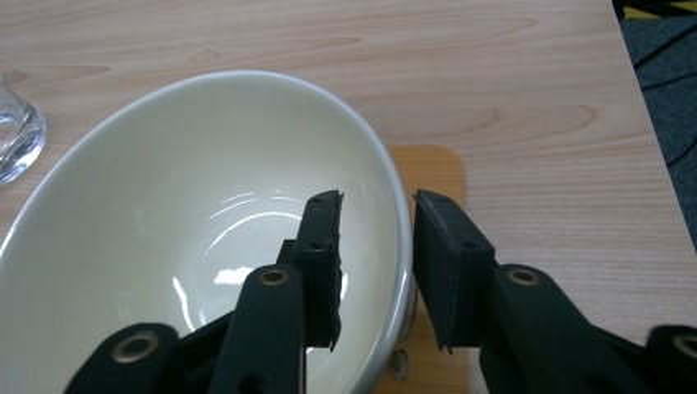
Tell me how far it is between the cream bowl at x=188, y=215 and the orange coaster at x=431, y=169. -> About 4.2 in
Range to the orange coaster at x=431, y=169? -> About 6.5 in
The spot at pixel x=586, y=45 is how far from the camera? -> About 7.1 in
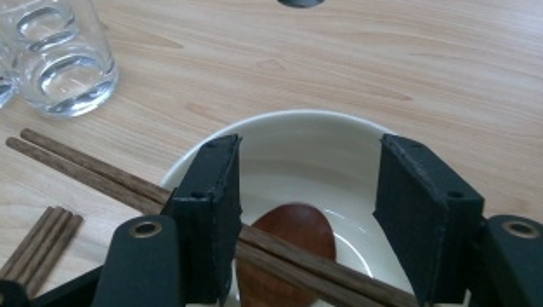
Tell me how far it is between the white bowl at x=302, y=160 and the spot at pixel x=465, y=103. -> About 5.7 in
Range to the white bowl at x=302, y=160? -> About 6.8 in
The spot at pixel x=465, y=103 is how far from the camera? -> About 9.9 in
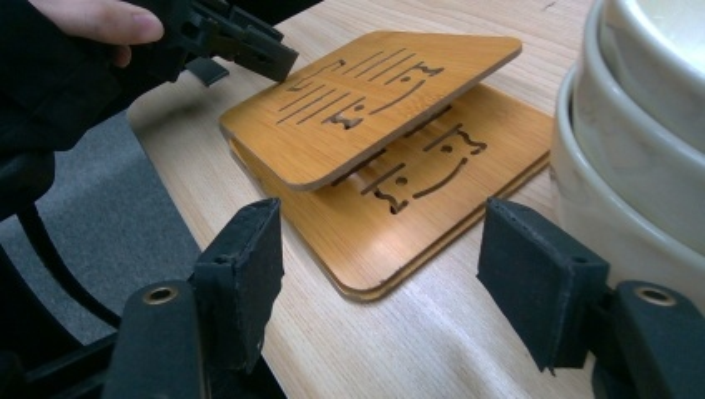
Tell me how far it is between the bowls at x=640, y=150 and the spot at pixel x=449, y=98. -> About 3.6 in
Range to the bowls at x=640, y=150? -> About 3.1 in
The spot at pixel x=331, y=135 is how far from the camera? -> About 6.6 in
